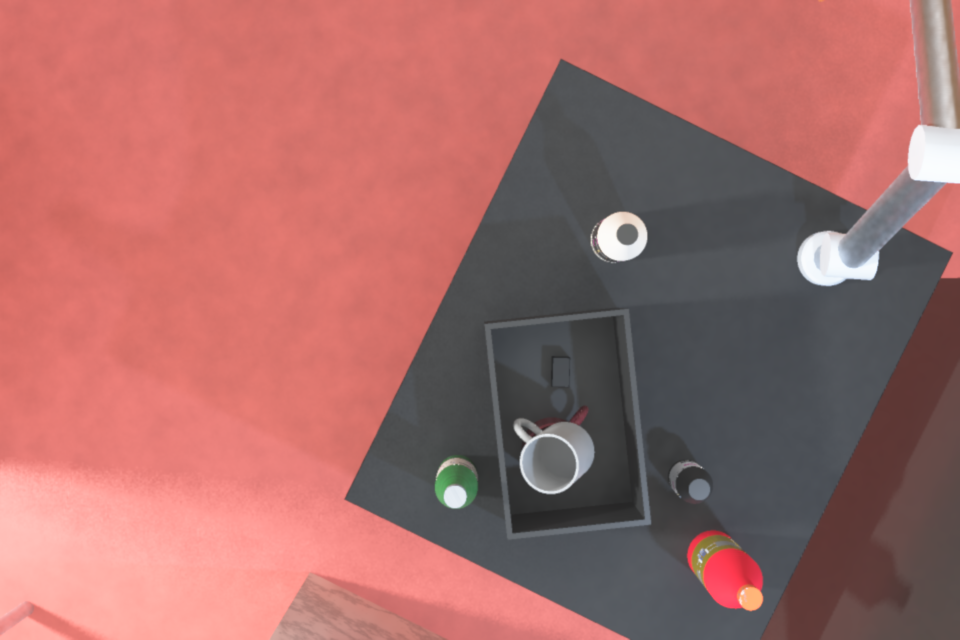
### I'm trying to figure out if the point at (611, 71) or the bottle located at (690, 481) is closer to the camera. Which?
The bottle located at (690, 481).

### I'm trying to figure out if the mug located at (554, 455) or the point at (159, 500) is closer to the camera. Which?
The mug located at (554, 455).

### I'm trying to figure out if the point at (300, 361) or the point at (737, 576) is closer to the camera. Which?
The point at (737, 576).

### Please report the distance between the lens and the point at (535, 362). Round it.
About 2.1 meters.

